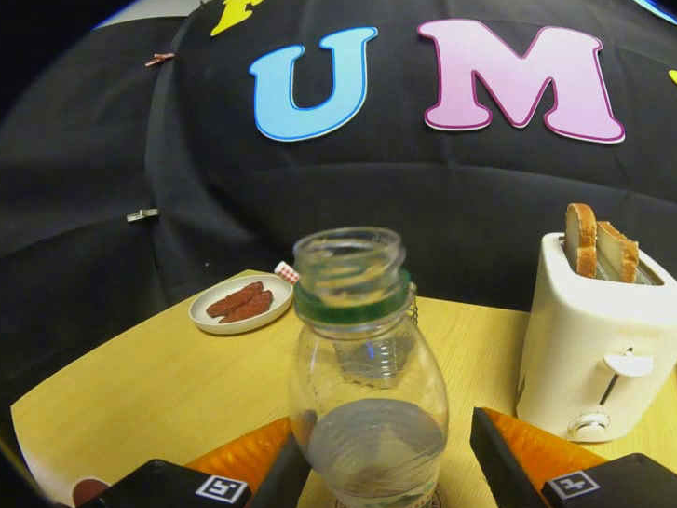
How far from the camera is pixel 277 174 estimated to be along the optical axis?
0.66 metres

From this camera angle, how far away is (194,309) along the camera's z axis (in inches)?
20.52

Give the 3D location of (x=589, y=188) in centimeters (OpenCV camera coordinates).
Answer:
(38.2, -13.8, 35.1)

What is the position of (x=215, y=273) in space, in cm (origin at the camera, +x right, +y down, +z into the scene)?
(-38.5, 5.7, 89.7)

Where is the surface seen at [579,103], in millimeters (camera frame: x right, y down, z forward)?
(357, -302, 316)

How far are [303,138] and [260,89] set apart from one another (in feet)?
0.72

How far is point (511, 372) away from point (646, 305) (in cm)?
20.0

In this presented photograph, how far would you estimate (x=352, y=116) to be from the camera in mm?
528

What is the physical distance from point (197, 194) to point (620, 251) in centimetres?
95.8

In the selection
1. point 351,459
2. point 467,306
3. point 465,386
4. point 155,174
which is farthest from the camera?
point 155,174

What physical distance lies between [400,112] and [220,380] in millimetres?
554

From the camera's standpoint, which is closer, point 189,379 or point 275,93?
point 189,379

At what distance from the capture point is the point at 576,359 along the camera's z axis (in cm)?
13.9

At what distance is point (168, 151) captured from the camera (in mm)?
846

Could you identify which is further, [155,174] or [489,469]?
[155,174]

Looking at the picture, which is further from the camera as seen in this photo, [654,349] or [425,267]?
[425,267]

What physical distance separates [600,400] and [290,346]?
1.248 feet

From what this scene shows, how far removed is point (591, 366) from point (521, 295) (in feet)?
1.20

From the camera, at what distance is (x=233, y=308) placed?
518 mm

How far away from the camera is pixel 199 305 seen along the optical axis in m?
0.54

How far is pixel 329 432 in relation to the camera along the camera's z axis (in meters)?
0.08

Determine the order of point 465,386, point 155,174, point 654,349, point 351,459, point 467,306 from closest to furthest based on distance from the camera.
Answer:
point 351,459 → point 654,349 → point 465,386 → point 467,306 → point 155,174

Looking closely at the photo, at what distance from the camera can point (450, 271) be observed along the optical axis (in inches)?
20.46
